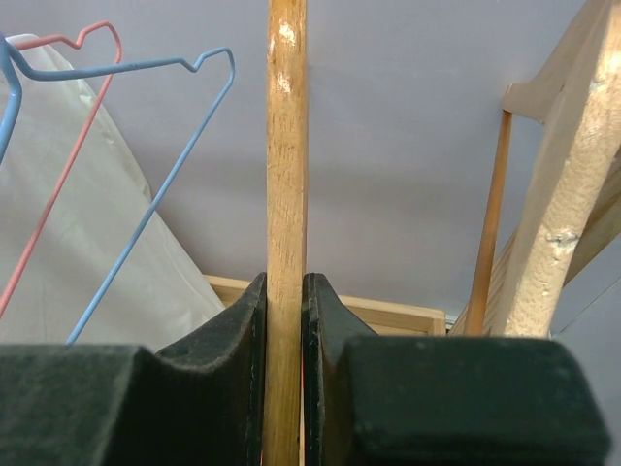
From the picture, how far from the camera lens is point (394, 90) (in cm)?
36.0

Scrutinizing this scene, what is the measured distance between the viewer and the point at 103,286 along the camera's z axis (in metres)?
0.36

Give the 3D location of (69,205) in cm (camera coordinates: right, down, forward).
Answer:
(-22.4, -2.9, 35.1)

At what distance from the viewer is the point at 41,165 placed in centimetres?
32.5

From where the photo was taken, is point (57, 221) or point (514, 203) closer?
point (57, 221)

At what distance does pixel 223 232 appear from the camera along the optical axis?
1.877ft

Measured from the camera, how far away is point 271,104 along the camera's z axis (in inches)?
4.06

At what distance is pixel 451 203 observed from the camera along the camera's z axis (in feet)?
1.45

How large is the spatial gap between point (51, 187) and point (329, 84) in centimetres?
27.0

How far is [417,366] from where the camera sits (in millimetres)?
33

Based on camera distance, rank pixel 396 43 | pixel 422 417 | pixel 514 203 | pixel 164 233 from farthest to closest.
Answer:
pixel 164 233 > pixel 514 203 > pixel 396 43 > pixel 422 417

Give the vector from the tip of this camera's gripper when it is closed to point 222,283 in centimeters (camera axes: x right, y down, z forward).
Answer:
(-13.0, 5.7, 44.5)

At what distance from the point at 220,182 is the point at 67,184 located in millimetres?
184

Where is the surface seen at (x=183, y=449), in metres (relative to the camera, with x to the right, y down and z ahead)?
(-0.014, 0.024, 0.043)

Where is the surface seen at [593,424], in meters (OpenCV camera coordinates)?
(0.023, 0.015, 0.030)

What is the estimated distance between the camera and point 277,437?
0.356 ft

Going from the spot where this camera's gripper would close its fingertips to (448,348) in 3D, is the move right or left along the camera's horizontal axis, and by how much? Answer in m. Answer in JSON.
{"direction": "right", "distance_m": 0.021}

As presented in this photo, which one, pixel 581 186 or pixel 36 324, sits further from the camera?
pixel 36 324

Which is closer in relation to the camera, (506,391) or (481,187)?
(506,391)

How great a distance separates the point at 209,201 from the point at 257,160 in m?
0.11

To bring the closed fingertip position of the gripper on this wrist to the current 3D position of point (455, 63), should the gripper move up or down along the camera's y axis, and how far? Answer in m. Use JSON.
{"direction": "up", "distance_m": 0.167}

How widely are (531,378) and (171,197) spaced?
0.55m

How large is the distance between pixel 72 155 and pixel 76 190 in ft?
0.11

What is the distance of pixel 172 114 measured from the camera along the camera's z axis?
43.8 centimetres

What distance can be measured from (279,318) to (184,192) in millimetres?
454

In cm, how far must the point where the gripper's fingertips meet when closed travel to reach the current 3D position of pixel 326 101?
28.1

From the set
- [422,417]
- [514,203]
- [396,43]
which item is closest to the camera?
[422,417]
